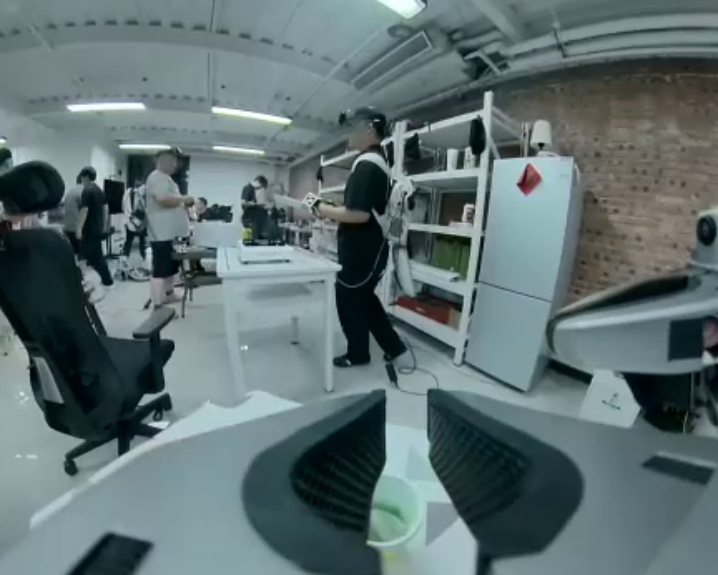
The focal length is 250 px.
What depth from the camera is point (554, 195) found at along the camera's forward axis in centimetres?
108.9

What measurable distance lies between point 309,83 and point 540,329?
12.917ft

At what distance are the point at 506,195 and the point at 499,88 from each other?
1395 mm

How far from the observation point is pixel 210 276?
2.745 meters

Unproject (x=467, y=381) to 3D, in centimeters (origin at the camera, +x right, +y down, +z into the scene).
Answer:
(75.8, 68.8, 163.7)

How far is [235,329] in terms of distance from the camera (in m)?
1.134

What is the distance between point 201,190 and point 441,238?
5.767 metres

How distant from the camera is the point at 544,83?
1355 millimetres

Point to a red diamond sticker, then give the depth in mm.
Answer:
(529, 178), 1195 mm

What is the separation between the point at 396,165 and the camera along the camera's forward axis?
84.03 inches

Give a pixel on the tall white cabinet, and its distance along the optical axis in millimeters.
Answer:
(519, 275), 1350 millimeters

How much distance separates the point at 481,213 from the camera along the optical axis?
1495 mm

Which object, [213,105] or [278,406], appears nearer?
[278,406]

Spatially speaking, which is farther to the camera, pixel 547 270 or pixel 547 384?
pixel 547 384

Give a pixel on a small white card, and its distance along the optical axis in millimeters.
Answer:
(607, 399), 953 millimeters

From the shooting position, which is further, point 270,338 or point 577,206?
point 270,338

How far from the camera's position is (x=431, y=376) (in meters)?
1.730

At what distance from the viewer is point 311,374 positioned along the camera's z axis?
1.738m

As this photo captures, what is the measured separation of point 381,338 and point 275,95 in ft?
12.996

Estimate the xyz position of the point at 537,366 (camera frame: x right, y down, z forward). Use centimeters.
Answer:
(114.6, 54.5, 136.2)
